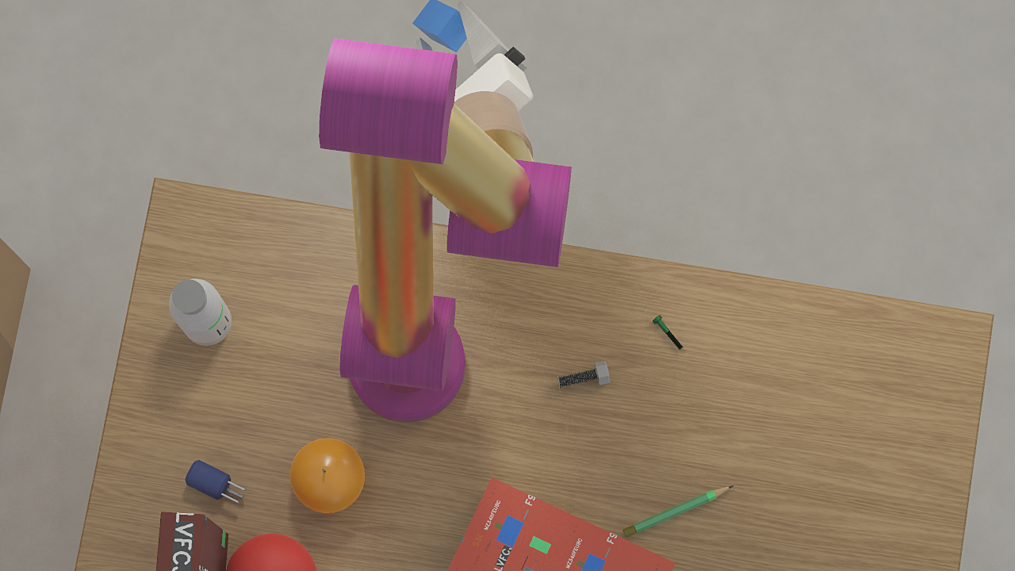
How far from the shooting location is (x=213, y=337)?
2347 mm

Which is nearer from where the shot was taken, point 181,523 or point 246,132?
point 181,523

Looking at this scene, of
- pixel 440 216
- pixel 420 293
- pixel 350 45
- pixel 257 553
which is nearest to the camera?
pixel 350 45

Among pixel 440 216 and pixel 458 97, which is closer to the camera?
pixel 458 97

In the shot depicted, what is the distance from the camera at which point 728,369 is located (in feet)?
7.754

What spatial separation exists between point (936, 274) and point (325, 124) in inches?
55.66

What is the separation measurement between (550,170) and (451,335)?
10.93 inches

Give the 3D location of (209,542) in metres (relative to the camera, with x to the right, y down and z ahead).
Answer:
(-0.262, 0.225, 2.218)

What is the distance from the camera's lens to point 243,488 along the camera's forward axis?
234.9 centimetres

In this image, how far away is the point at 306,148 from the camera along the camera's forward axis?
10.260 feet

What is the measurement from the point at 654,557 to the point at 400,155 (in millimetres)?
600

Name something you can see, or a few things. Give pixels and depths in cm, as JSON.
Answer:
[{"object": "block", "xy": [442, 24], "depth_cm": 224.3}, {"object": "charger", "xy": [211, 481], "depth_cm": 232.5}]

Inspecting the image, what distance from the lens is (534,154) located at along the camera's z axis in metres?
3.121

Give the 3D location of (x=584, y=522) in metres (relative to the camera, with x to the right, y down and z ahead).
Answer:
(0.071, 0.216, 2.304)

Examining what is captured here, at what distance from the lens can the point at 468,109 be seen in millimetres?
2099

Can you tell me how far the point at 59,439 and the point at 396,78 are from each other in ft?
4.464

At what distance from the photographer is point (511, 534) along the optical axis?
2.303 m

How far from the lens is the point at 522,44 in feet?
10.332
